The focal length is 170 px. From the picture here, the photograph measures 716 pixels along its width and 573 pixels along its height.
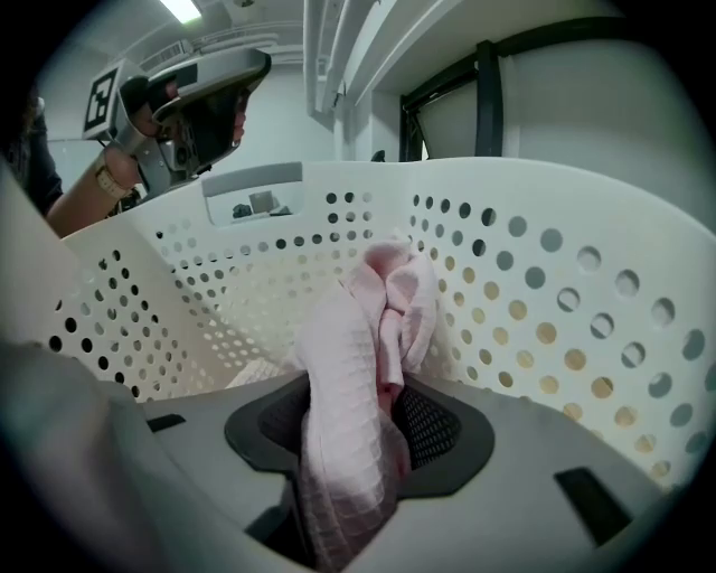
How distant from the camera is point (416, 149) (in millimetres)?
1220

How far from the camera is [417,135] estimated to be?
1.15 metres

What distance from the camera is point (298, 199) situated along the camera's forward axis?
212.6 centimetres

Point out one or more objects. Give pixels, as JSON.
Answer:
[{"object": "basket wall", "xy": [561, 325]}]

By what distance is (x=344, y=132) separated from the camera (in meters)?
1.55

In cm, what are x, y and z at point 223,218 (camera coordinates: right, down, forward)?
(-193.2, -97.6, 192.7)

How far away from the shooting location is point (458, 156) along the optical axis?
949 millimetres

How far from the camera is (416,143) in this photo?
1.19 metres

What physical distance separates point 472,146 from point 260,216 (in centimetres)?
214.5

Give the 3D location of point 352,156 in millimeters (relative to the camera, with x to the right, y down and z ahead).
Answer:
(-74, -1562, 1717)

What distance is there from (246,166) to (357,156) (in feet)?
4.82

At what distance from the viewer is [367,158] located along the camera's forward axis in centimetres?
134.9

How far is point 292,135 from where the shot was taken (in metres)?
1.66
